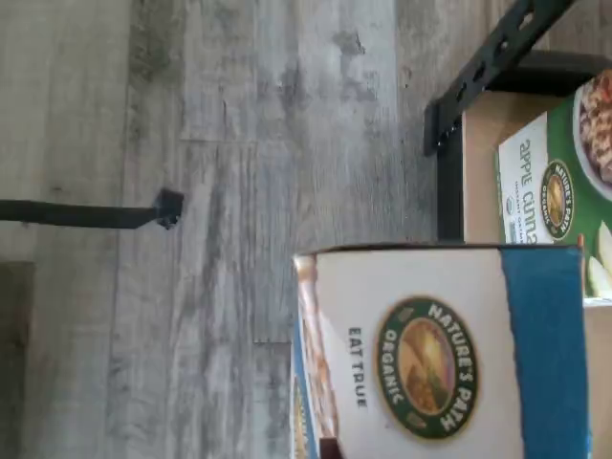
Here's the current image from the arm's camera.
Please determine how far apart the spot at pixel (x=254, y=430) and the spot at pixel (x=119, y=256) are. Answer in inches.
Approximately 7.3 inches.
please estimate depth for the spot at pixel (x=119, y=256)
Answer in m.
0.495 meters from the camera.
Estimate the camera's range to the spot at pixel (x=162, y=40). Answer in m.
Approximately 0.535 meters.
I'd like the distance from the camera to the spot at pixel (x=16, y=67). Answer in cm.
Maybe 51.9 centimeters.
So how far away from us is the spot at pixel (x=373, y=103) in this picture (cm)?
The camera is 54.0 centimeters from the spot at pixel (x=373, y=103).
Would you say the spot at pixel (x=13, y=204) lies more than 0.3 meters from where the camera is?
yes
